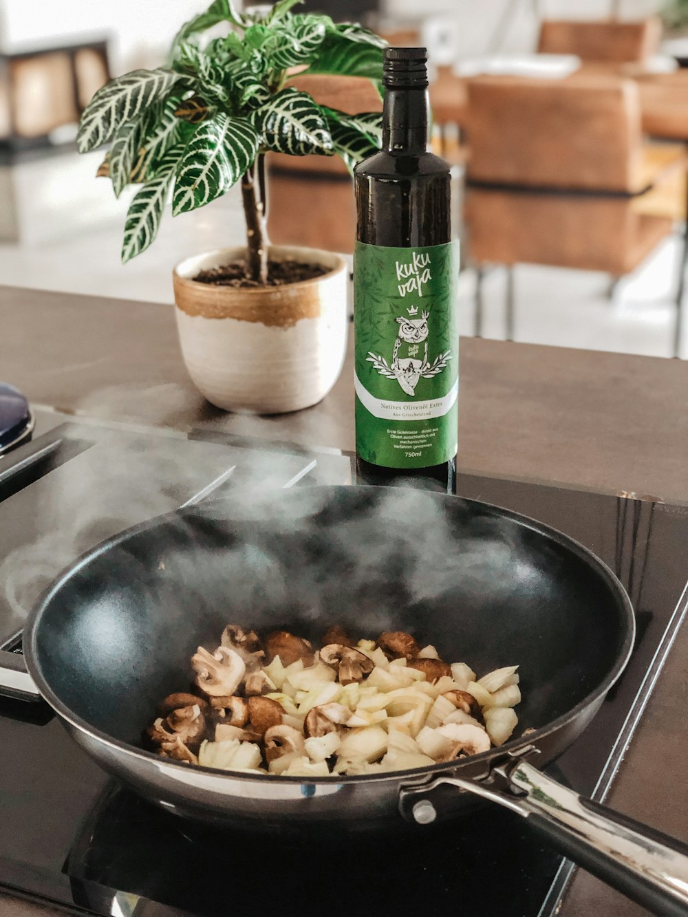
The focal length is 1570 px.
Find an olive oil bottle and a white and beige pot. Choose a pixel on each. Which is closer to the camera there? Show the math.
Olive oil bottle: at (404, 294), depth ≈ 93.3 cm
White and beige pot: at (263, 333), depth ≈ 117.1 cm
Compare the depths: 93.3 < 117.1
Answer: olive oil bottle
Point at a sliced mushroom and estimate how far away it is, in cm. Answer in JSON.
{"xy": [179, 729], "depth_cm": 79.7}
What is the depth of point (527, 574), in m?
0.869
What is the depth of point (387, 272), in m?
0.933
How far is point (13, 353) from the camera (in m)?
1.406
